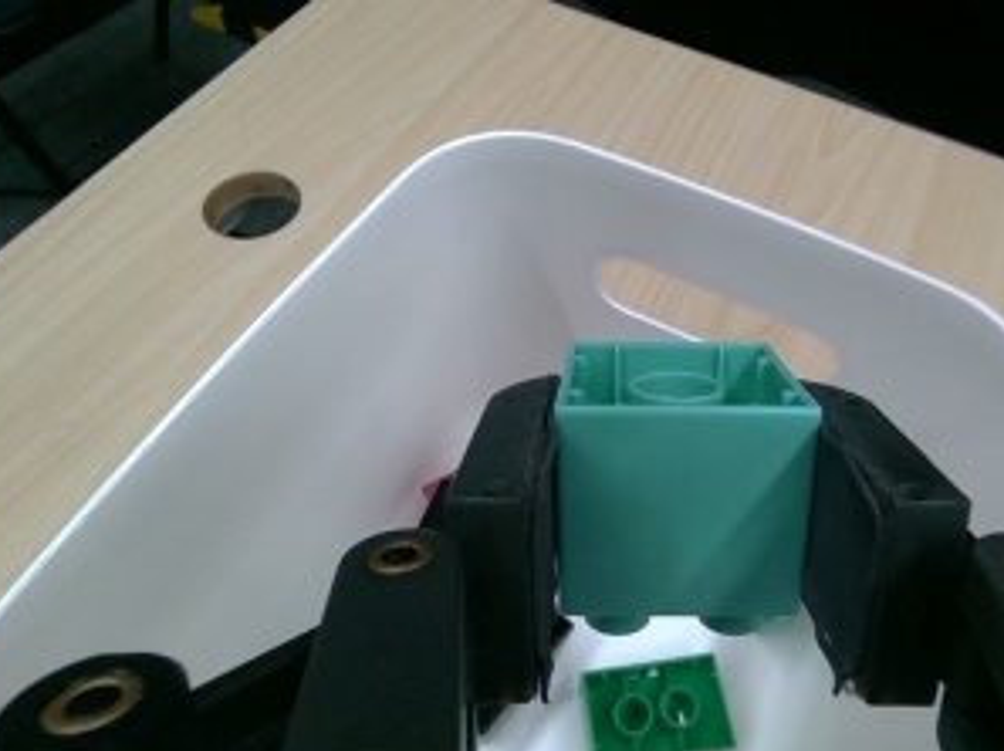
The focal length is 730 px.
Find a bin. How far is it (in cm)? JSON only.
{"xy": [407, 306], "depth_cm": 22.3}
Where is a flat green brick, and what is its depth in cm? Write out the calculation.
Position in the image: (657, 712)
Edge pixels: (590, 722), (721, 701)
Size in the image = sqrt((721 - 590)^2 + (722 - 701)^2) = 133 px
Real size: about 4.5 cm
Depth = focal length * real size / size in the image = 730 * 4.5 / 133 = 24.7 cm
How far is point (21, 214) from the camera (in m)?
1.165
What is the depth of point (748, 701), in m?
0.271
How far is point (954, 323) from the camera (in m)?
0.194
